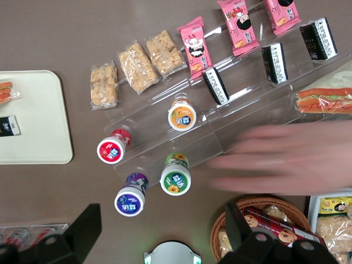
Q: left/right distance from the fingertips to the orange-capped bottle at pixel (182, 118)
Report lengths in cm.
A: 1.7 right
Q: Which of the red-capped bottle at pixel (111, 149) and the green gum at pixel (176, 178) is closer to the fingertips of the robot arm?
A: green gum
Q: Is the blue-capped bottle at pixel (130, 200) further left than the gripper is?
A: Yes.
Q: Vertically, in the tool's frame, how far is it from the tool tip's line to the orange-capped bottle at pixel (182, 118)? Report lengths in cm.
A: 4.8 up
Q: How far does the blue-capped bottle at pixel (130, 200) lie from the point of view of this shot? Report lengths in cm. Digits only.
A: 39.3
